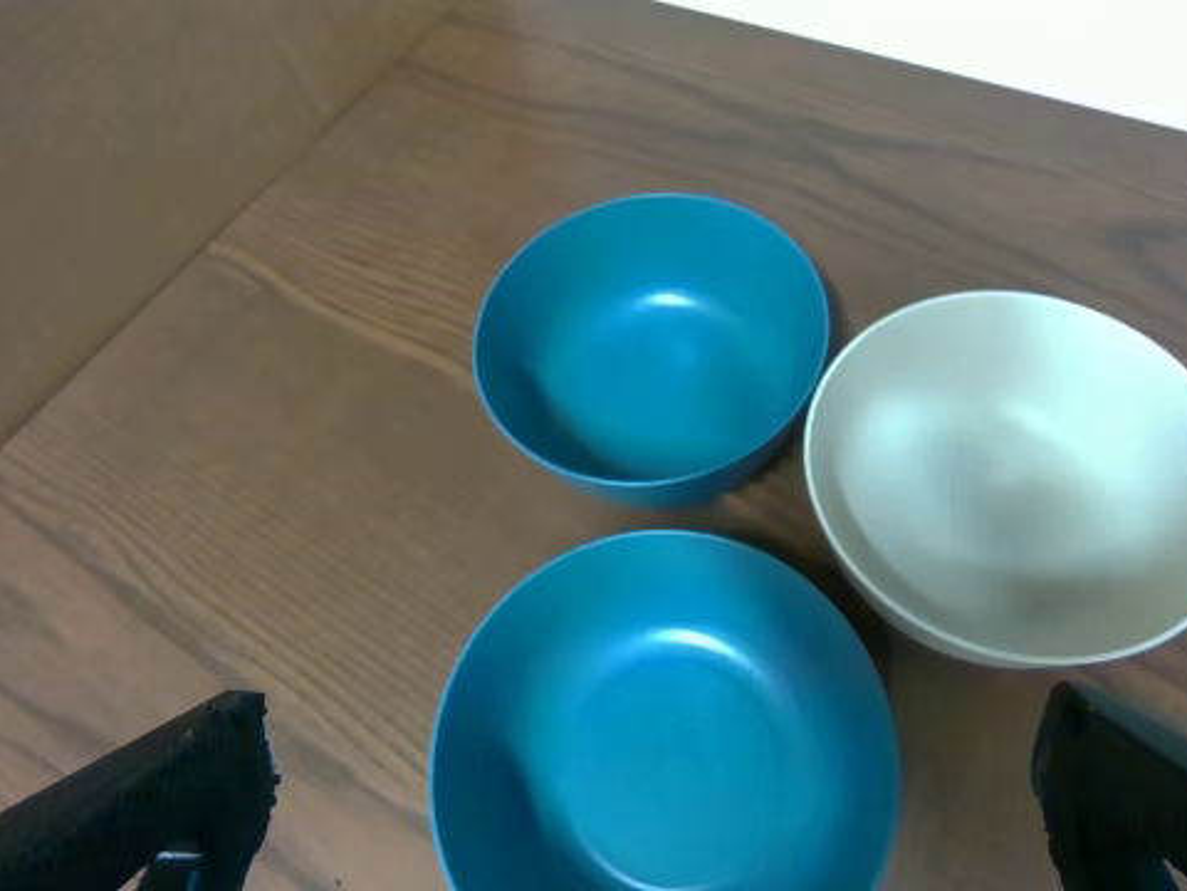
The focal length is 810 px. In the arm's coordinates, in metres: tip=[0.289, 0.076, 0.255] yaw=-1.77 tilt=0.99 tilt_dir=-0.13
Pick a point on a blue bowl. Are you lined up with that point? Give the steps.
Blue bowl: pixel (666, 756)
Going straight down, the gripper lands at: (697, 860)
Error right in the picture: about -0.012 m
Error up in the picture: about 0.039 m
Picture right, in the arm's axes = (cos(yaw), sin(yaw)) = (cos(-1.77), sin(-1.77)) = (-0.198, -0.980)
Picture up, in the arm's axes = (-sin(yaw), cos(yaw)) = (0.980, -0.198)
Move = error right * picture right + error up * picture up = -0.012 * (-0.198, -0.980) + 0.039 * (0.980, -0.198) = (0.041, 0.004) m
Target = tip + move = (0.289, 0.076) + (0.041, 0.004) = (0.330, 0.080) m
Length of the move = sqrt(0.041^2 + 0.004^2) = 0.041 m
Lined up (within 0.02 m)? 0.041 >= 0.02, so no
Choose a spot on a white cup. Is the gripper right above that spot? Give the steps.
White cup: pixel (1029, 466)
Going straight down, the gripper lands at: (697, 860)
Error right in the picture: about 0.166 m
Error up in the picture: about 0.169 m
Picture right, in the arm's axes = (cos(yaw), sin(yaw)) = (cos(-1.77), sin(-1.77)) = (-0.198, -0.980)
Picture up, in the arm's axes = (-sin(yaw), cos(yaw)) = (0.980, -0.198)
Move = error right * picture right + error up * picture up = 0.166 * (-0.198, -0.980) + 0.169 * (0.980, -0.198) = (0.133, -0.196) m
Target = tip + move = (0.289, 0.076) + (0.133, -0.196) = (0.422, -0.120) m
Length of the move = sqrt(0.133^2 + (-0.196)^2) = 0.237 m
Lined up (within 0.02 m)? 0.237 >= 0.02, so no
